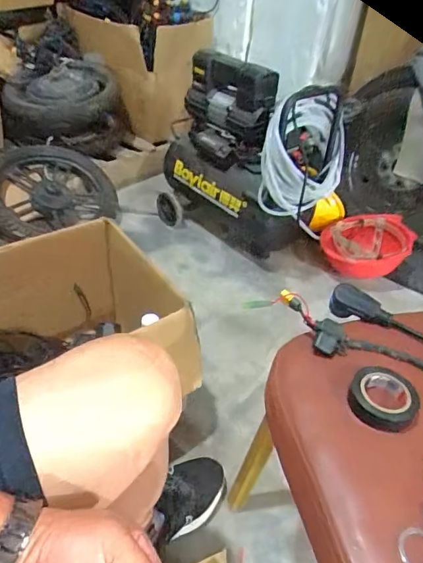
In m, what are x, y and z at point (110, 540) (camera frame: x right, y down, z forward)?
(-0.067, 0.173, 0.296)

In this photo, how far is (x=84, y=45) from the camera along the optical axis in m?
1.458

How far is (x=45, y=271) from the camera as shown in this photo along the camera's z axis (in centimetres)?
86.1

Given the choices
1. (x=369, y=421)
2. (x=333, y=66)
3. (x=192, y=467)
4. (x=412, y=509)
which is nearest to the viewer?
(x=412, y=509)

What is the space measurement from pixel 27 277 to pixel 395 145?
1.094 m

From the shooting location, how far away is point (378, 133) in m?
1.325

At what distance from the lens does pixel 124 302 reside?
931 mm

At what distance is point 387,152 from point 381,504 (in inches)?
47.95

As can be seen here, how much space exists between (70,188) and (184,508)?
1.060 meters

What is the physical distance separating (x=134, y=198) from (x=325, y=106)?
68.2 centimetres

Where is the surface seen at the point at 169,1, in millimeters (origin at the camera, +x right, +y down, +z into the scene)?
(-149, -1001, 1586)

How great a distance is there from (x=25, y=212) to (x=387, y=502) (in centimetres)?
122.9

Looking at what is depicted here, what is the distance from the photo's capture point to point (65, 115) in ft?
4.869

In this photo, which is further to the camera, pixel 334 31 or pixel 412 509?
pixel 334 31

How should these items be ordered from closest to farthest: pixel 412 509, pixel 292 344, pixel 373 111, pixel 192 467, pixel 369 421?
pixel 412 509 < pixel 369 421 < pixel 292 344 < pixel 192 467 < pixel 373 111

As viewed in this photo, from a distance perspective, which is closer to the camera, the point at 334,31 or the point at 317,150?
the point at 317,150

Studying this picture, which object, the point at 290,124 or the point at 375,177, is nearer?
the point at 290,124

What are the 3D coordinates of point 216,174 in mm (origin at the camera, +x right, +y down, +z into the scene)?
(14, -310, 1287)

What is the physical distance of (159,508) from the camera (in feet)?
2.183

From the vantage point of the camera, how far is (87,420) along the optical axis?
357 mm

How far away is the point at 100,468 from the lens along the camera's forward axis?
0.361 metres

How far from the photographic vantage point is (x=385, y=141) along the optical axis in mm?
1333

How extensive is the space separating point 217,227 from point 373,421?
3.130 ft
